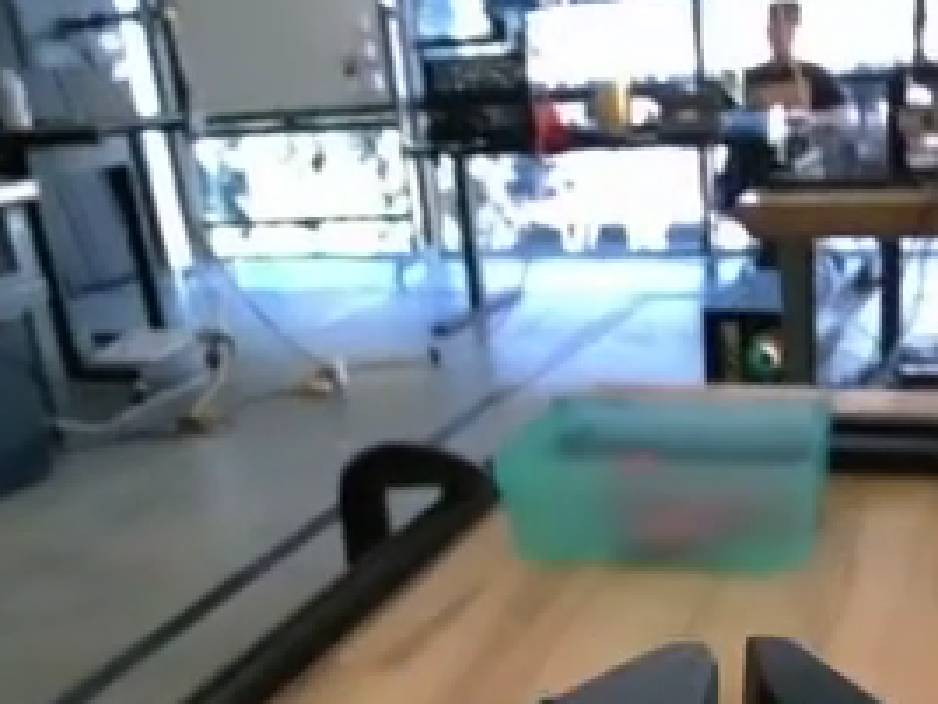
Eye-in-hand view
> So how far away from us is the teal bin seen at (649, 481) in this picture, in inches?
25.2 inches
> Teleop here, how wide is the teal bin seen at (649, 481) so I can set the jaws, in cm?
18.4 centimeters
